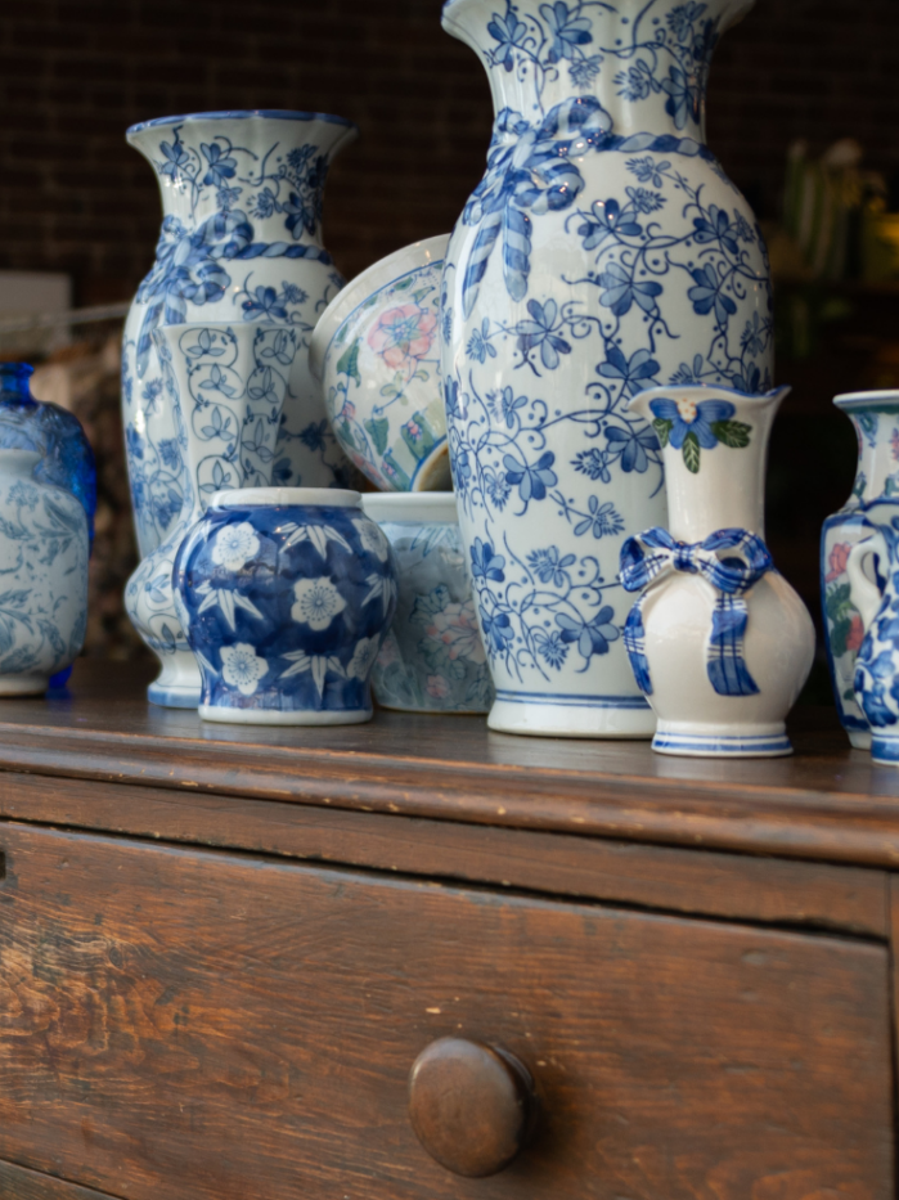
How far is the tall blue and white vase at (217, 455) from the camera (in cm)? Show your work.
Endpoints: (234, 322), (153, 701)
Actual size ≈ 27.0 cm
Size in pixels = √((234 - 153)² + (701 - 322)²) = 388 px
Focal length ≈ 1550 px
Distance = focal length · actual size / size in pixels = 1550 · 27.0 / 388 = 107.9 cm
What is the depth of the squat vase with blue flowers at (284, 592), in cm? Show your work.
Endpoints: (284, 488), (284, 725)
Actual size ≈ 13.9 cm
Size in pixels = 725 - 488 = 237 px
Distance = focal length · actual size / size in pixels = 1550 · 13.9 / 237 = 90.9 cm
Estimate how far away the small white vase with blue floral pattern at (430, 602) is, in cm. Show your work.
Endpoints: (421, 492), (434, 712)
Actual size ≈ 14.3 cm
Size in pixels = √((434 - 421)² + (712 - 492)²) = 220 px
Distance = focal length · actual size / size in pixels = 1550 · 14.3 / 220 = 100.8 cm
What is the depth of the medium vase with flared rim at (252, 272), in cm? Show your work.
Endpoints: (156, 118), (150, 553)
Actual size ≈ 32.8 cm
Size in pixels = √((156 - 150)² + (553 - 118)²) = 435 px
Distance = focal length · actual size / size in pixels = 1550 · 32.8 / 435 = 116.9 cm
